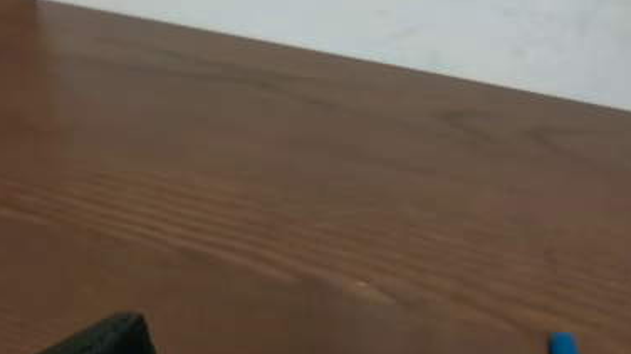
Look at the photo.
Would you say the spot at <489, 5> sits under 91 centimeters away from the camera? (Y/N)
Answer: Y
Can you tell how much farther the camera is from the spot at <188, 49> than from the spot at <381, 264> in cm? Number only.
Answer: 28.2
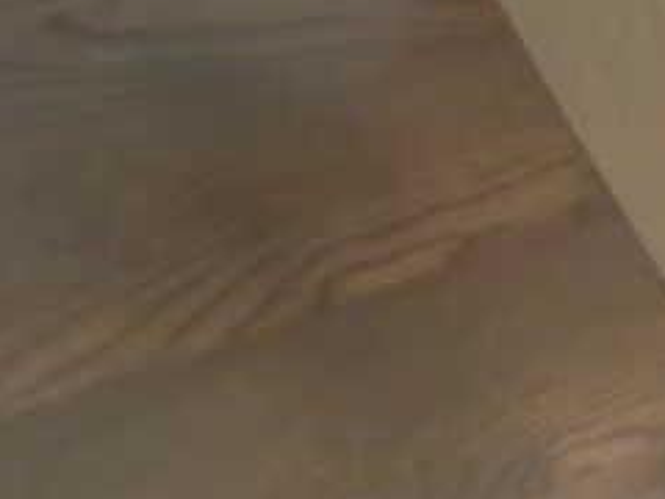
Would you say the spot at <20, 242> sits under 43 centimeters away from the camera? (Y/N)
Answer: N
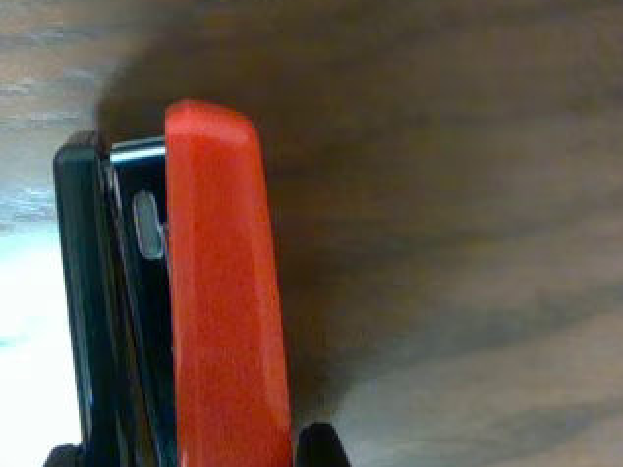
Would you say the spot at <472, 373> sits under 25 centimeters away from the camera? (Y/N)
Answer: Y
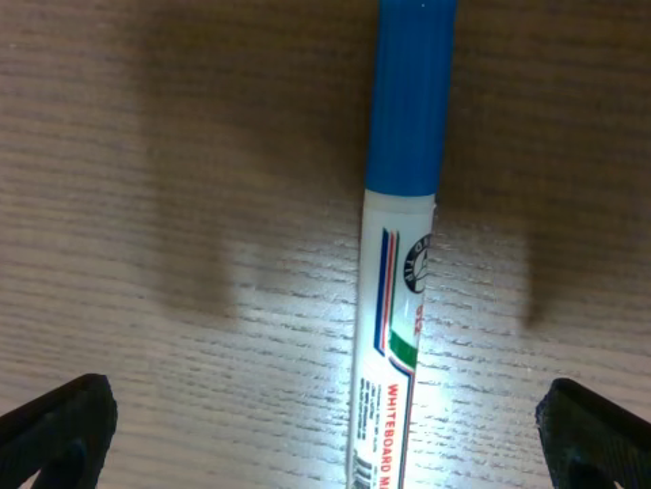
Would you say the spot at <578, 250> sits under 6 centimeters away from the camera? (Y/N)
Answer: N
